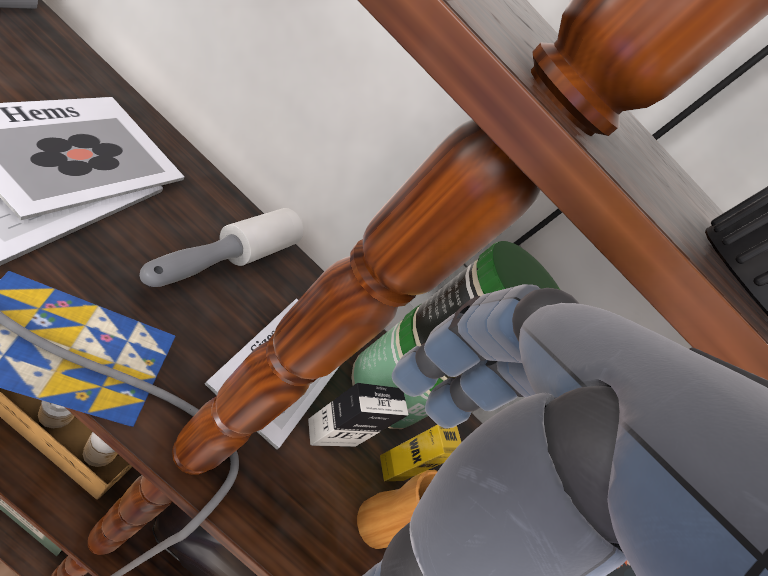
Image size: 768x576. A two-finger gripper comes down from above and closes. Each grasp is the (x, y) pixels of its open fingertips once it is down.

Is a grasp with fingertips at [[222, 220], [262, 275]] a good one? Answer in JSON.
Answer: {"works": true}

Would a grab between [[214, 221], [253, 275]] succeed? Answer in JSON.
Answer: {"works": true}

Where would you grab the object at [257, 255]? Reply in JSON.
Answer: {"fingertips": [[215, 220], [257, 275]]}

